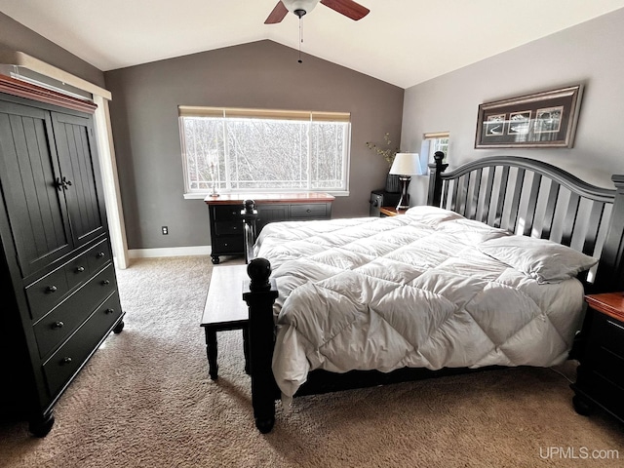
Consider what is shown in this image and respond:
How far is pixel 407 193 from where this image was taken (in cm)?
452

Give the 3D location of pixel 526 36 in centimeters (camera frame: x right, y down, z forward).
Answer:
(172, -158, 251)

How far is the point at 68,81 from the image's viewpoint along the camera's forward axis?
109 inches

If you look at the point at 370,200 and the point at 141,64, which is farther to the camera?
the point at 370,200

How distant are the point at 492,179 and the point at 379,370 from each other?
7.11ft

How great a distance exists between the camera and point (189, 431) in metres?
1.63

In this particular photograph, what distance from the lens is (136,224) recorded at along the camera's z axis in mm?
4160

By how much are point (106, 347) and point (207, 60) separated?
338cm

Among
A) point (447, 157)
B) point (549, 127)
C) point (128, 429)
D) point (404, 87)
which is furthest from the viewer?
point (404, 87)

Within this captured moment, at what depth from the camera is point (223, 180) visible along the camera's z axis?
14.3ft

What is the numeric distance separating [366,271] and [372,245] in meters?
0.56

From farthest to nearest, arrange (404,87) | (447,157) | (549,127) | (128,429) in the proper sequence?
(404,87) > (447,157) > (549,127) > (128,429)

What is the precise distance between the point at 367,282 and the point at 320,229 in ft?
3.88

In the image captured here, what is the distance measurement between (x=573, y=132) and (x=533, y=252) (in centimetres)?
100

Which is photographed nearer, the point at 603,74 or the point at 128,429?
the point at 128,429

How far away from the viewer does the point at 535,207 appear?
2.47 metres

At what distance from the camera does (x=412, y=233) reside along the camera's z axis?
276 centimetres

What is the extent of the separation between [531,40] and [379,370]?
111 inches

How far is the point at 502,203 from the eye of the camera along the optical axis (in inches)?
109

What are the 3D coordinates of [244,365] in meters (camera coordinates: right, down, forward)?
(-0.47, 0.90, 2.17)

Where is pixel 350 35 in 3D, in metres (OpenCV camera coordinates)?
(0.41, -2.11, 3.35)

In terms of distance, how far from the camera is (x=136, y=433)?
1.62 metres

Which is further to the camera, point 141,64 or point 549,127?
point 141,64
